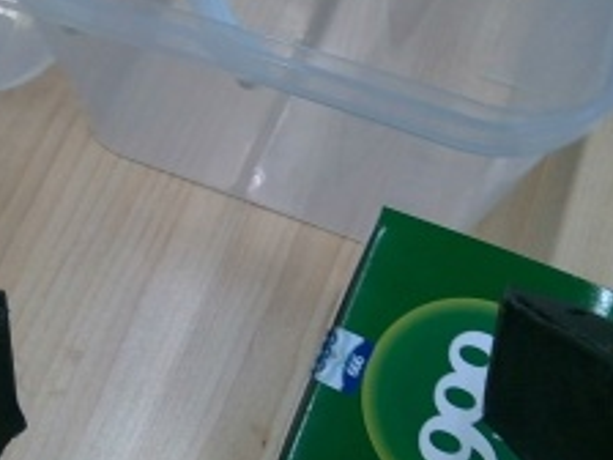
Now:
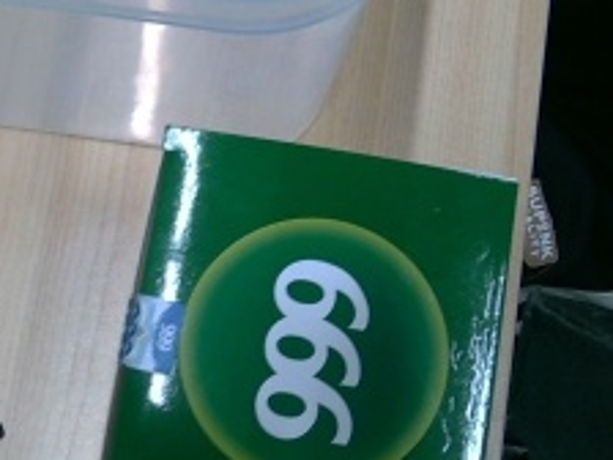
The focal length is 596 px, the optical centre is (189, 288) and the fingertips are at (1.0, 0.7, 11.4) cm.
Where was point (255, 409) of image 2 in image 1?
[419, 440]
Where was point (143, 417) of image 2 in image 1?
[325, 424]
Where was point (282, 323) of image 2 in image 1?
[451, 376]
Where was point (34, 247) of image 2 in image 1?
[203, 285]
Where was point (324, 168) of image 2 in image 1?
[503, 264]
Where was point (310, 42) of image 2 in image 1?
[495, 172]
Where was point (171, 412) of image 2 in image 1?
[348, 425]
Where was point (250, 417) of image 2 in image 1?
[413, 445]
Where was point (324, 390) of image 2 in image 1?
[478, 437]
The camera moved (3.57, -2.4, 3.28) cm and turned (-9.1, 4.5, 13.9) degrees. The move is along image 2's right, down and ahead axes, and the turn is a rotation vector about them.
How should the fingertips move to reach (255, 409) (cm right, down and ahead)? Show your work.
Match in image 1: (419, 440)
Lens distortion: small
Corrected for the turn = (419, 440) rotated by (9.1, -4.5, -13.9) degrees = (380, 290)
Disparity in x = 380 - 255 = 125 px
Pixels from centre = 380 - 189 = 191 px
Depth = (focal length × move right - pixels from centre × move ahead) / disparity = (596 × 3.57 - 191 × 3.28) / 125 = (2127.72 - 626.48) / 125 = 1501.24 / 125 = 12.0 cm
Right of the camera = (x - centre x) × depth / focal length = (255 - 189) × 12.0 / 596 = 1.3 cm
Down from the camera = (y - centre y) × depth / focal length = (409 - 288) × 12.0 / 596 = 2.4 cm
From the fingertips = (right, down, depth) - fingertips = (1.3, 2.4, 12.0) - (1.0, 0.7, 11.4) = (0.3, 1.7, 0.6) cm
Between the fingers? no
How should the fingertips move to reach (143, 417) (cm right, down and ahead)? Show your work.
Match in image 1: (325, 424)
Lens distortion: small
Corrected for the turn = (325, 424) rotated by (9.1, -4.5, -13.9) degrees = (291, 297)
Disparity in x = 291 - 143 = 148 px
Pixels from centre = 291 - 189 = 102 px
Depth = (focal length × move right - pixels from centre × move ahead) / disparity = (596 × 3.57 - 102 × 3.28) / 148 = (2127.72 - 334.56) / 148 = 1793.16 / 148 = 12.1 cm
Right of the camera = (x - centre x) × depth / focal length = (143 - 189) × 12.1 / 596 = -0.9 cm
Down from the camera = (y - centre y) × depth / focal length = (417 - 288) × 12.1 / 596 = 2.6 cm
From the fingertips = (right, down, depth) - fingertips = (-0.9, 2.6, 12.1) - (1.0, 0.7, 11.4) = (-1.9, 1.9, 0.7) cm
Between the fingers? no
